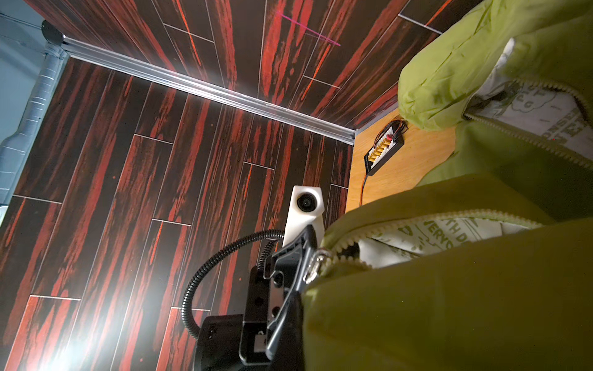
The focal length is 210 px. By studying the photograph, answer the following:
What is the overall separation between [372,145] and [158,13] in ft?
2.003

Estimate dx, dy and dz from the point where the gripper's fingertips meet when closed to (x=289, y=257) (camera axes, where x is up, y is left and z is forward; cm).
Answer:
(-0.6, 0.9, 7.5)

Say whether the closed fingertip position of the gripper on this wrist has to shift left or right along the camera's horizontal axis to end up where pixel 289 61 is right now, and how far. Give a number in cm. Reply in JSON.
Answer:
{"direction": "left", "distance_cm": 3.0}

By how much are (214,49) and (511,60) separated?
56.6cm

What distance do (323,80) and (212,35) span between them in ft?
0.926

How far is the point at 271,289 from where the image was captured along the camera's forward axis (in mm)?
165

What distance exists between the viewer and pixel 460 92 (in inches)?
14.03

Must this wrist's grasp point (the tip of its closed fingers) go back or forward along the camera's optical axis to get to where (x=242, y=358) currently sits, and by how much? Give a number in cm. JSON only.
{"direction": "forward", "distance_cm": 4.6}

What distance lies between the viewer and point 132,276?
60.3 cm

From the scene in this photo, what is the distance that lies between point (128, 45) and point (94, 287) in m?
0.640

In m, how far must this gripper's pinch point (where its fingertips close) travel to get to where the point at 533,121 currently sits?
0.287

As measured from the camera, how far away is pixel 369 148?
2.149ft

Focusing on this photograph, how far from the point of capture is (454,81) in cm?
36.2

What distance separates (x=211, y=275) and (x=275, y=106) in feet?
1.885

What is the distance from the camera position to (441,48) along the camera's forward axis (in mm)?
347

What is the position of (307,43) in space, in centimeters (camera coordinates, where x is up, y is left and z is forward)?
(28.3, -1.2, 44.7)

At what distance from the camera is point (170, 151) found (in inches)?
26.36

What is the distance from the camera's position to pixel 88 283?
0.574 meters

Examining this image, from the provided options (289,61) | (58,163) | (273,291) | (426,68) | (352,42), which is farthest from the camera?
(58,163)

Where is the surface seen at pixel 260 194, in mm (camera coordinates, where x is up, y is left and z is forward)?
(-35, 146, 732)

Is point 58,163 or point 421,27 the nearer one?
point 421,27

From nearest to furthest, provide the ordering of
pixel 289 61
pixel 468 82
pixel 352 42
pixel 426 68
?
1. pixel 468 82
2. pixel 426 68
3. pixel 352 42
4. pixel 289 61

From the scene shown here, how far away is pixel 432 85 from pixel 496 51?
8.9cm

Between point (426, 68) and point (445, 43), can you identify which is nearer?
point (445, 43)

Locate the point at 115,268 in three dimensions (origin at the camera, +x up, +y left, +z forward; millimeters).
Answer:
(-228, 538, 594)

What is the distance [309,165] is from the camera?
798 mm

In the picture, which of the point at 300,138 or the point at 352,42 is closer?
the point at 352,42
